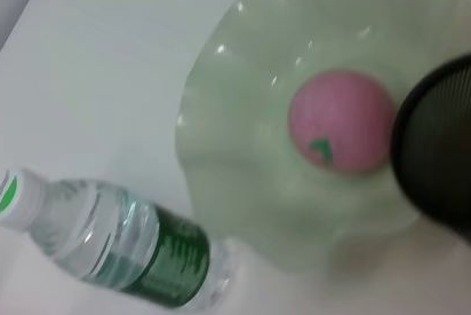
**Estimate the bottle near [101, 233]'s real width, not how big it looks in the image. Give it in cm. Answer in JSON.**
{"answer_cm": 5.8}

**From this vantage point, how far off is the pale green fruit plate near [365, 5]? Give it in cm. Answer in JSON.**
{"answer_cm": 48.1}

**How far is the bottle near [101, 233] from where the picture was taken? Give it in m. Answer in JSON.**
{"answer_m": 0.406}

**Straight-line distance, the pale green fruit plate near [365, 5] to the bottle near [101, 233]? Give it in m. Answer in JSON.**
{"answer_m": 0.234}

